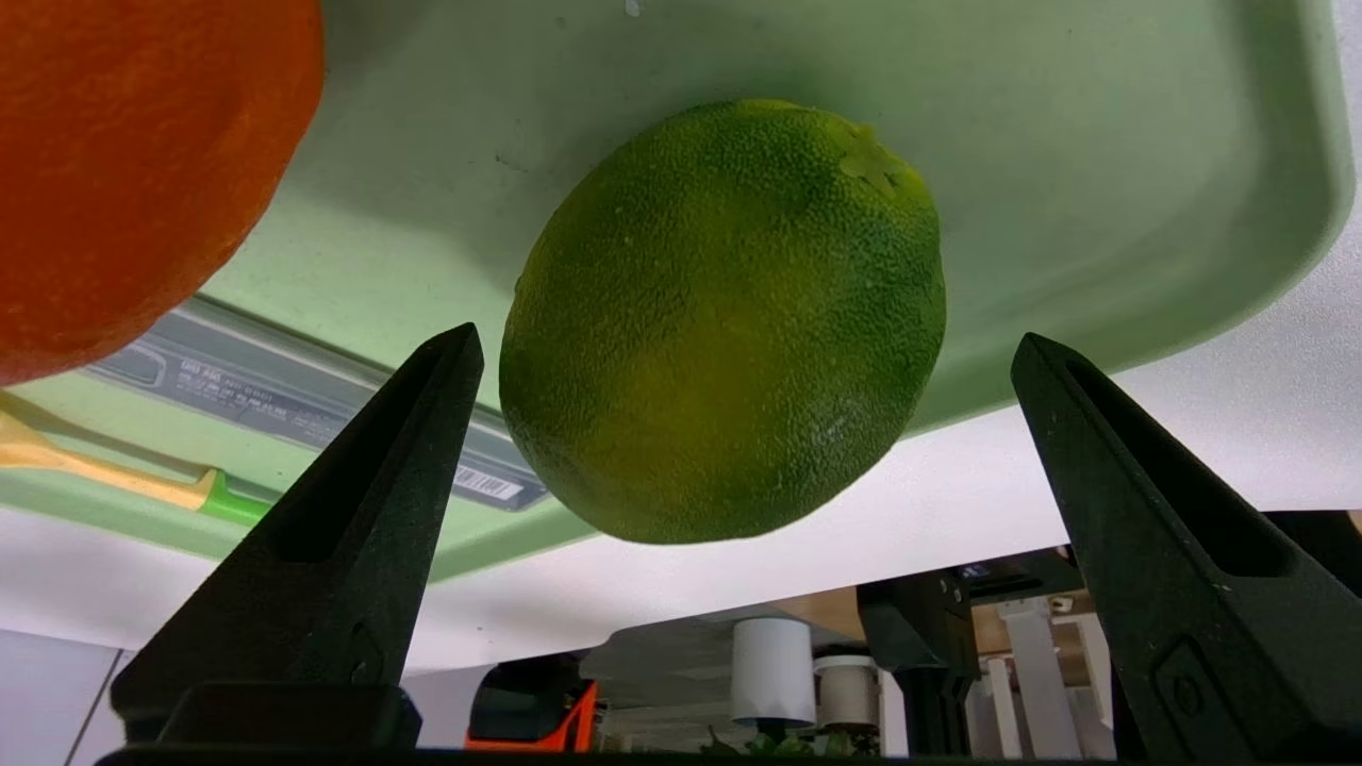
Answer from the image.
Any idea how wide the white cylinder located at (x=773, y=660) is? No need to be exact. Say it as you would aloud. twenty-eight centimetres
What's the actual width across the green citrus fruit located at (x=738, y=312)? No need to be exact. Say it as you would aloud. seven centimetres
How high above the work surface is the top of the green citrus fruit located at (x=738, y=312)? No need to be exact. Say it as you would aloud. six centimetres
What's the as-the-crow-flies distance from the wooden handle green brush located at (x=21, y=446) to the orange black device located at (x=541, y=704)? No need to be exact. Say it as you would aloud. forty-two centimetres
